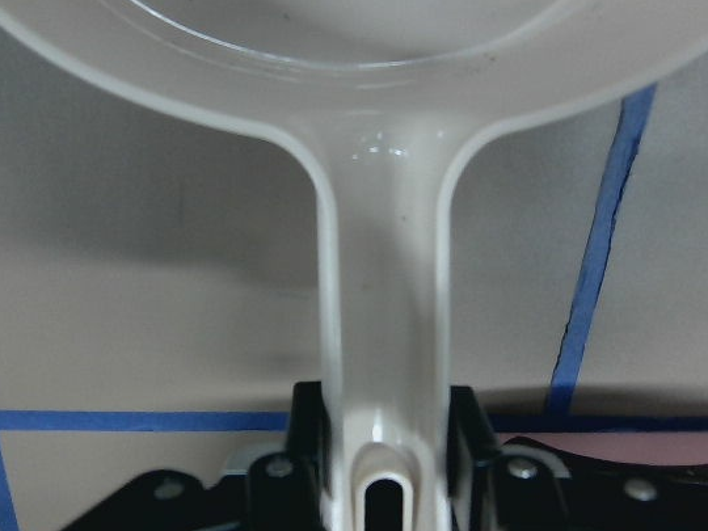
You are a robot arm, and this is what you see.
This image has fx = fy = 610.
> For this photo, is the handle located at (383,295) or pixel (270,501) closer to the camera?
pixel (270,501)
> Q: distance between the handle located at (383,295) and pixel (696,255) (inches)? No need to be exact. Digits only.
6
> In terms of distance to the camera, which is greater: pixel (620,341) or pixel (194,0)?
pixel (620,341)
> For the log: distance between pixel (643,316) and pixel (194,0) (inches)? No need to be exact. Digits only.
8
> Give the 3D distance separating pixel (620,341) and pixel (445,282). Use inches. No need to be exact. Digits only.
5
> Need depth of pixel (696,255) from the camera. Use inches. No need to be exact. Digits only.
9
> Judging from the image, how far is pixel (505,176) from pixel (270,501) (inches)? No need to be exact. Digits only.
6
